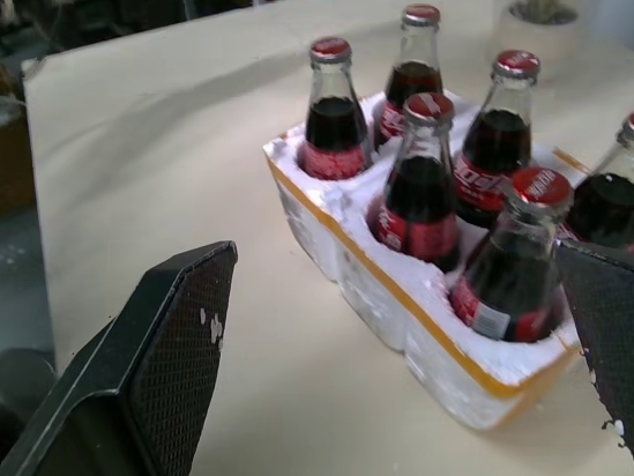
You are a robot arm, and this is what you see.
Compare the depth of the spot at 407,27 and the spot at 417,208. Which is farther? The spot at 407,27 is further.
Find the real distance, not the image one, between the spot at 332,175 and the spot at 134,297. Estimated: 27.6 centimeters.
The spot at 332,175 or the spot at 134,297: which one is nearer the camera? The spot at 134,297.
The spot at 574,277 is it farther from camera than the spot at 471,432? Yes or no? No.
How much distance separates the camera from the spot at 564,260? 9.8 centimeters, roughly.
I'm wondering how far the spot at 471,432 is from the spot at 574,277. Around 24.9 centimeters, point to point.
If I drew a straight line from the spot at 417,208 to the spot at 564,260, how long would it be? Roughly 17.5 centimeters.
